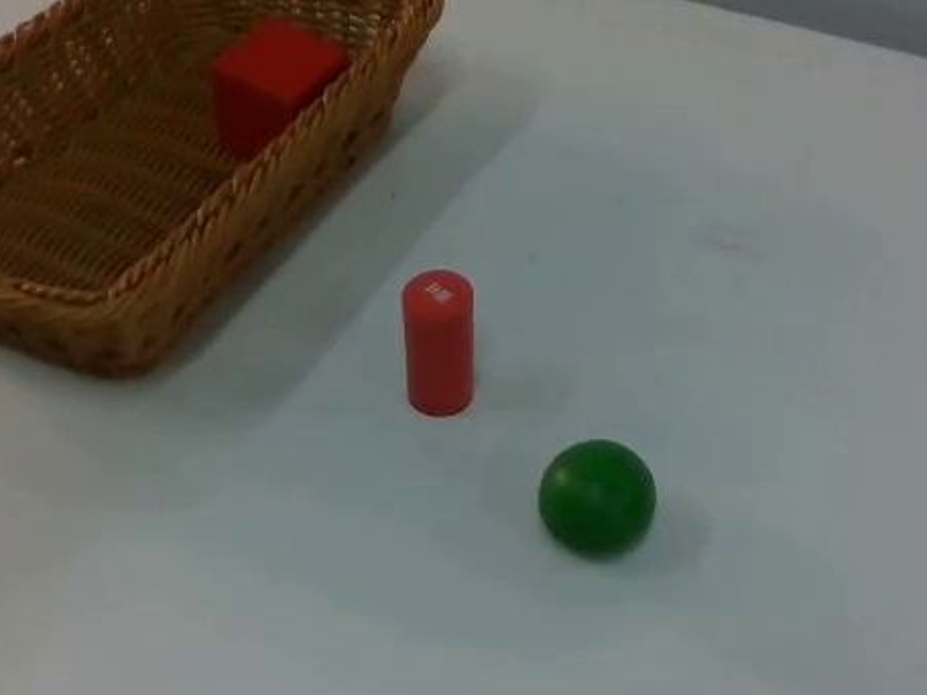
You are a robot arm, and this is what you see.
- Which direction, as seen by the camera, would carry the cube at column 275, row 80 toward the cylinder at column 436, row 344 rather than away from it: left or right?
= right
- If the cylinder at column 436, row 344 and the cube at column 275, row 80 swapped places, which one would move rightward in the picture, the cube at column 275, row 80 or the cylinder at column 436, row 344?
= the cube
